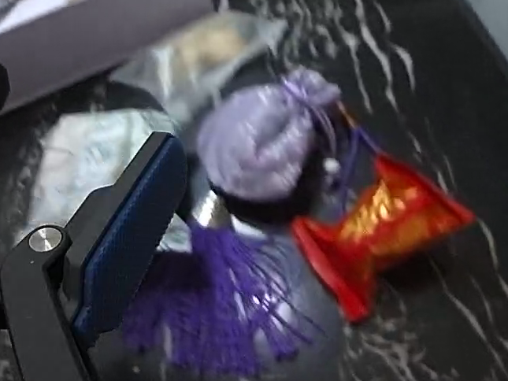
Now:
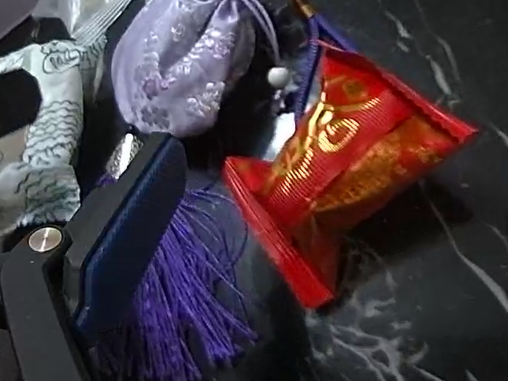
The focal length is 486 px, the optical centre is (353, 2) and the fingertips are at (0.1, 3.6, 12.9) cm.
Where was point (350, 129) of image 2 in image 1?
[399, 205]
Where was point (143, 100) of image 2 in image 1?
[236, 170]
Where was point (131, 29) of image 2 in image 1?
[223, 115]
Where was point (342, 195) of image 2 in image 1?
[392, 246]
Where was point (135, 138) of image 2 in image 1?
[218, 195]
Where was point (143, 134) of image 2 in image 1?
[228, 192]
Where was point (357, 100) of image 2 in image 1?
[402, 188]
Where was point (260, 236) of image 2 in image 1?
[320, 271]
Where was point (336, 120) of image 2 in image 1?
[390, 199]
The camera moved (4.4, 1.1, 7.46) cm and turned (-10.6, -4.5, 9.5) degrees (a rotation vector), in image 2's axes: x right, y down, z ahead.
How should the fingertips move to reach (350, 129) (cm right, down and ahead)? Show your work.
Same point in image 1: (399, 205)
Lens distortion: large, but it mostly cancels out here
Without the rotation = (399, 205) rotated by (10.6, 4.5, -9.5) degrees = (459, 95)
Disparity in x = 459 - 350 = 109 px
Pixels from centre = 459 - 353 = 106 px
Depth = (focal length × move right - pixels from centre × move ahead) / disparity = (486 × 4.4 - 106 × 7.46) / 109 = (2138.4 - 790.76) / 109 = 1347.64 / 109 = 12.4 cm
Right of the camera = (x - centre x) × depth / focal length = (350 - 353) × 12.4 / 486 = -0.1 cm
Down from the camera = (y - centre y) × depth / focal length = (129 - 2) × 12.4 / 486 = 3.2 cm
Offset = (right, down, depth) - fingertips = (-0.1, 3.2, 12.4) - (0.1, 3.6, 12.9) = (-0.2, -0.4, -0.5) cm
Would closing now pinch that exact spot? yes
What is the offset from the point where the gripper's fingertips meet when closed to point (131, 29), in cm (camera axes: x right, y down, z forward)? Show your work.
Same point in image 1: (223, 115)
Lens distortion: too large to triangulate
Depth by eye ≈ 17.0 cm
Right of the camera ≈ -8.4 cm
Down from the camera ≈ 1.0 cm
Offset = (right, down, depth) - fingertips = (-8.4, 1.0, 17.0) - (0.1, 3.6, 12.9) = (-8.5, -2.6, 4.1) cm
Would closing now pinch that exact spot? no
